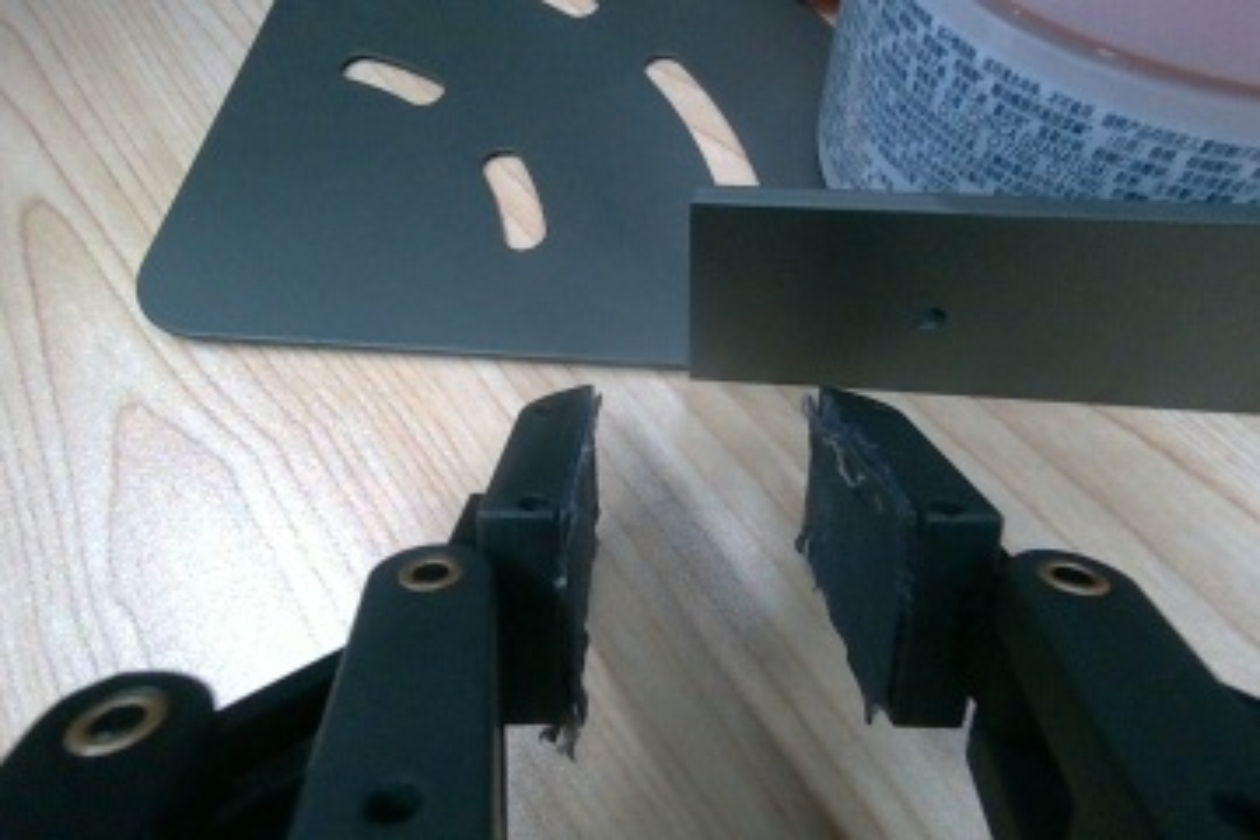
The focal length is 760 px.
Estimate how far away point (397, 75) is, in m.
0.161
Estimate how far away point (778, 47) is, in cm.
15.8
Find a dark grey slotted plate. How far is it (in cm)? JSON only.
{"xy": [327, 239], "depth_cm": 14.1}
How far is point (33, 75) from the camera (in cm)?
17.0
